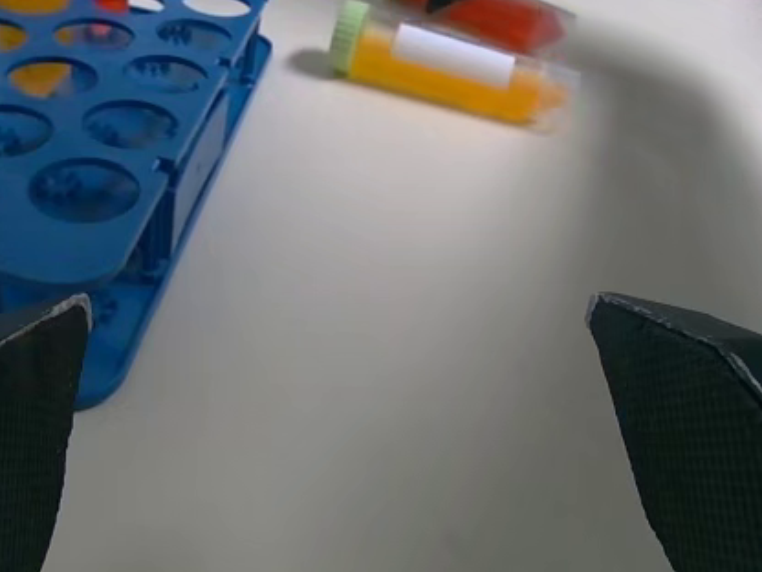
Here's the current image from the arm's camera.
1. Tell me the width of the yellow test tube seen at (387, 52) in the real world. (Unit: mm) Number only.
31
